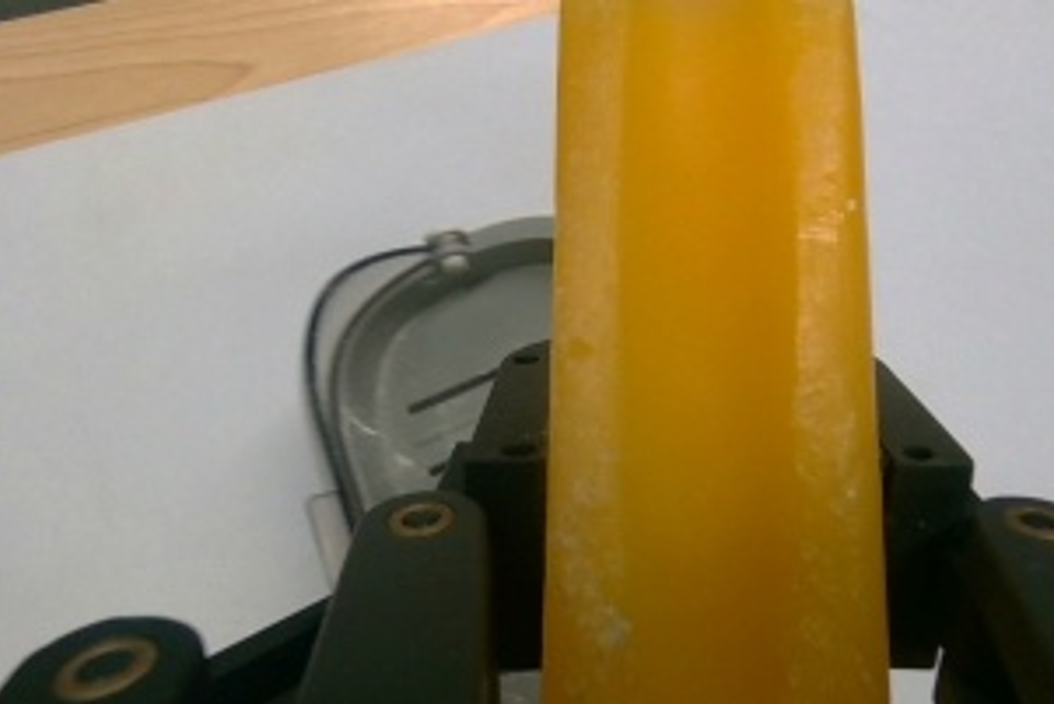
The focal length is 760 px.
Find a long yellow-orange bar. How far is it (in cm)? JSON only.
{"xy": [716, 660], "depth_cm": 7.0}
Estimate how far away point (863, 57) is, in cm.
26.5
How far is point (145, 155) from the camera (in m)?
0.22
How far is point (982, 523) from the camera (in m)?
0.08
